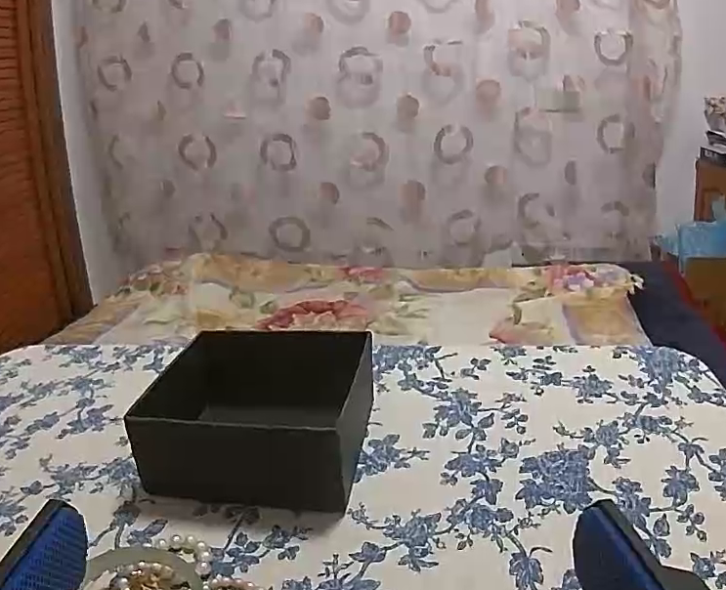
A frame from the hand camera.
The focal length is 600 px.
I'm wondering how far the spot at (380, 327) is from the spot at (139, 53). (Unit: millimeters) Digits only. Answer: 1605
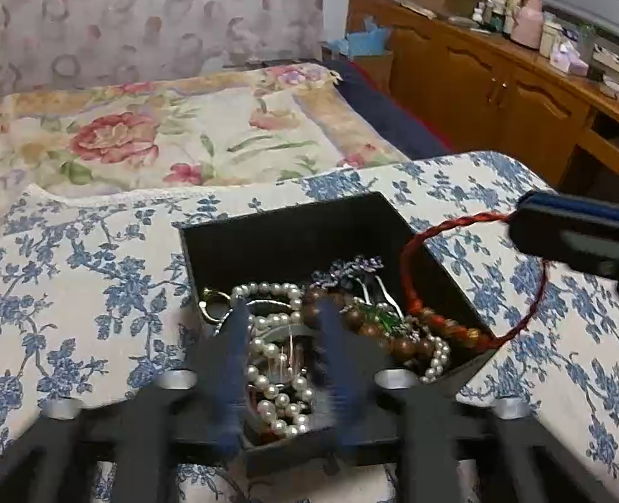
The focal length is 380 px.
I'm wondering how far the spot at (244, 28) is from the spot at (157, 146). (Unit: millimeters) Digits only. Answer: 1268
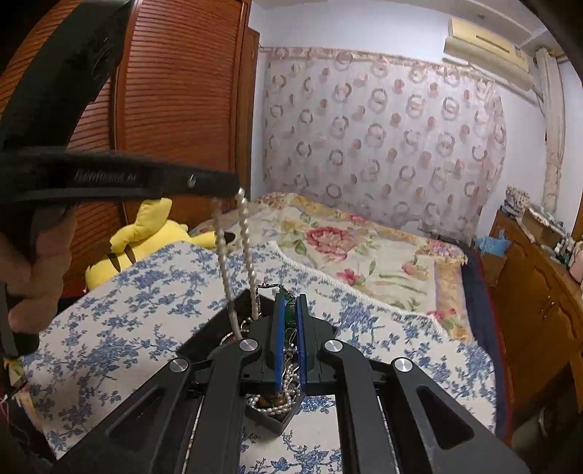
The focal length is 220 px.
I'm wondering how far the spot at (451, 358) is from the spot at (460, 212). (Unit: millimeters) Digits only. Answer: 1852
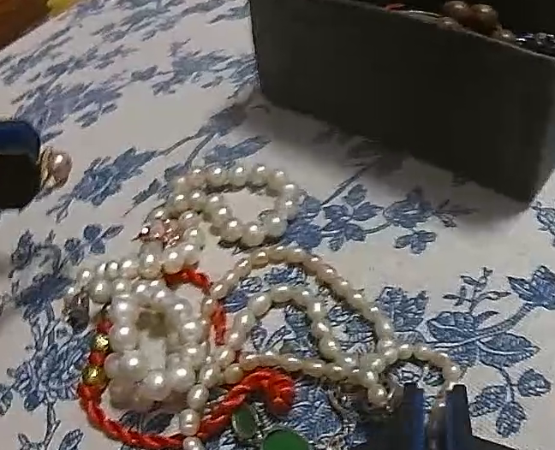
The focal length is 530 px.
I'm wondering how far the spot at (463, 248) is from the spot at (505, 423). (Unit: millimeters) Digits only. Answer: 60
